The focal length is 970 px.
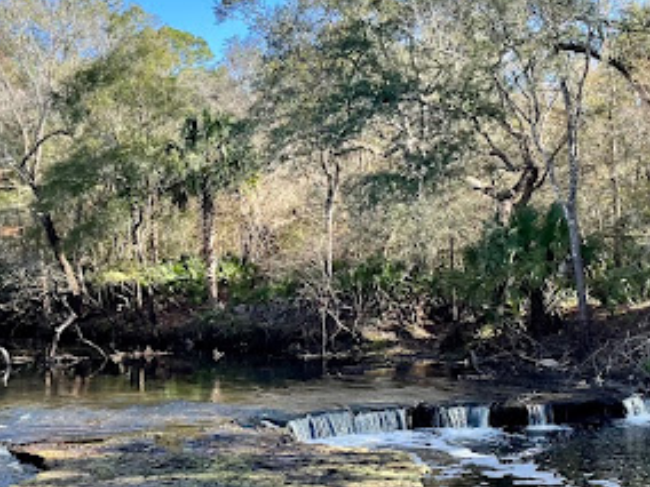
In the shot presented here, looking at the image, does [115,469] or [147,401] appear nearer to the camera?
[115,469]

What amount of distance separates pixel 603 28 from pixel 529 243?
5.38 meters

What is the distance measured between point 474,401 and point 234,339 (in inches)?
543

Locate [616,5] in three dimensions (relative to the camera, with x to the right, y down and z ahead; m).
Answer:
(6.85, -5.56, 23.52)

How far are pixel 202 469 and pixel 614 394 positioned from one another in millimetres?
10461

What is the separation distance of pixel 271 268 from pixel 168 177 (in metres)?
4.66

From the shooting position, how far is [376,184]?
85.3 feet

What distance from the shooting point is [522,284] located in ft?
83.5

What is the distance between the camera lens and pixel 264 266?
112 feet

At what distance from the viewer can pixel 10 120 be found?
109 feet

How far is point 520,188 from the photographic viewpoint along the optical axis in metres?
26.9

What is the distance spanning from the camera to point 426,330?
28.5 metres

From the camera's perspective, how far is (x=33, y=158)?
33.6m

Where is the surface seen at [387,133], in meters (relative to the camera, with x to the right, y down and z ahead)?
(1.76, -3.05, 27.66)

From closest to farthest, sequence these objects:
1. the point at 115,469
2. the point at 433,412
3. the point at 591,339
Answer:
the point at 115,469, the point at 433,412, the point at 591,339

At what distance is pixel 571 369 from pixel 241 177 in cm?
1448

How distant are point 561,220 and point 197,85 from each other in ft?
50.1

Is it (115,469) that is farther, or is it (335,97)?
(335,97)

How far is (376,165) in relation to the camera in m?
33.0

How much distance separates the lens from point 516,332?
24913 millimetres

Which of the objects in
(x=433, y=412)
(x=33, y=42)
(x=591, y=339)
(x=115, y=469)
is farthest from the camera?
(x=33, y=42)

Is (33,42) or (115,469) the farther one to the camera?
(33,42)

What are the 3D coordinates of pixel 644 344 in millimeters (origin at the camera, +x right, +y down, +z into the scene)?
(6824, 2173, 20895)
